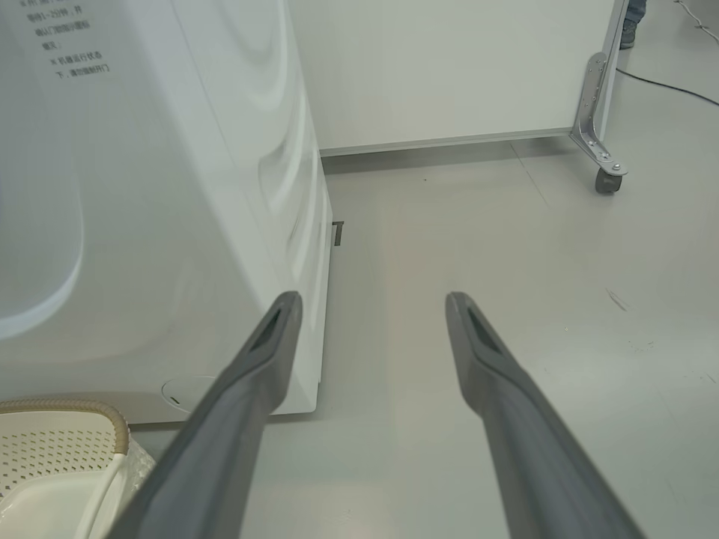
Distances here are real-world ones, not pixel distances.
- Straight-line distance, pixel (593, 177) to pixel (364, 138)? Roughly is fine. Reply in plain English.
- Roughly 20 in in a straight line.
- Can you estimate how far the castor at (602, 180) is from pixel (103, 90)? Roughly is fine. Reply in plain English.
- Looks like 33 in.
- At what distance from the camera does the castor at (602, 180) appear? Roughly is fine. Reply in plain English.
- That's 30 in.
- Let me know whether pixel (464, 464) is farther from the camera than 10 in. Yes or no?
- Yes.
- Estimate the camera's range to pixel (593, 177). Roughly is fine. Reply in plain English.
- It's about 32 in away.
